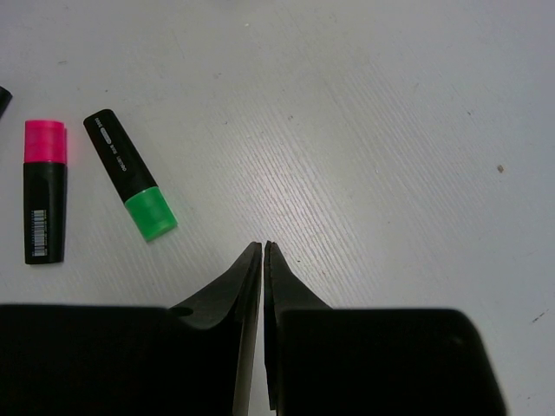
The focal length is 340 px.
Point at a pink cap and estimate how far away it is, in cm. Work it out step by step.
Location: (45, 134)
Edges: (45, 120), (45, 161)
Apparent size = 161 - 120 = 41 px
True size ≈ 3.1 cm
Depth = focal length × true size / apparent size = 340 × 3.1 / 41 = 25.7 cm
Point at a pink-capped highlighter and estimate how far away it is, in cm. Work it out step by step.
Location: (45, 160)
Edges: (45, 120), (45, 263)
Apparent size = 263 - 120 = 143 px
True size ≈ 10.3 cm
Depth = focal length × true size / apparent size = 340 × 10.3 / 143 = 24.5 cm
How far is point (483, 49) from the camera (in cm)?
30.7
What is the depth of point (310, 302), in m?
0.08
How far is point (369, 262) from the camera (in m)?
0.27
